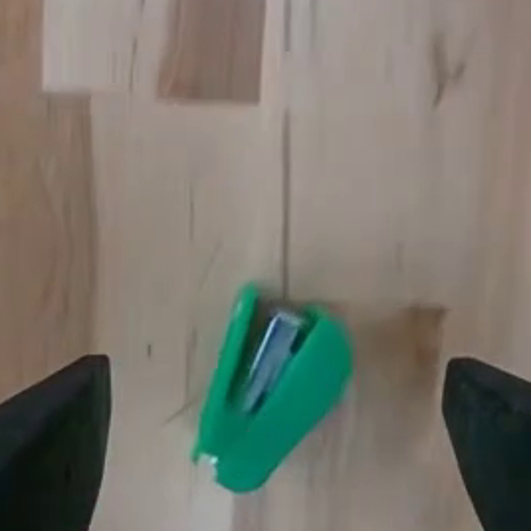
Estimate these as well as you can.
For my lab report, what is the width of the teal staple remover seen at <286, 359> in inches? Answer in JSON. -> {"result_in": 1.0}
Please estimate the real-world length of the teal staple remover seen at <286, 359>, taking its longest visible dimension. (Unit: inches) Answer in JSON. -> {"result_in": 1.7}
